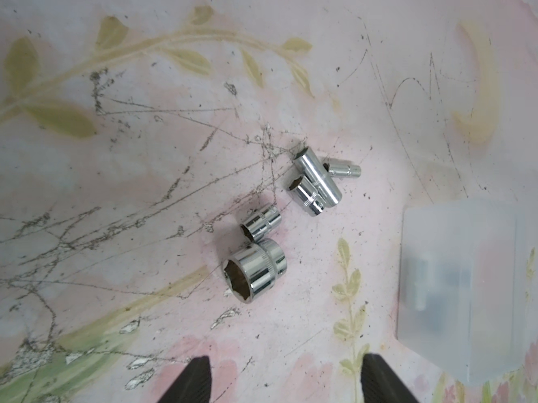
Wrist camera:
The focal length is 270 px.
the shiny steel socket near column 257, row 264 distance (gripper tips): 7.6 cm
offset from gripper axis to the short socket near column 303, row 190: 1.3 cm to the right; 1.4 cm up
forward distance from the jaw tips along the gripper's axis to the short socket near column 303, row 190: 12.6 cm
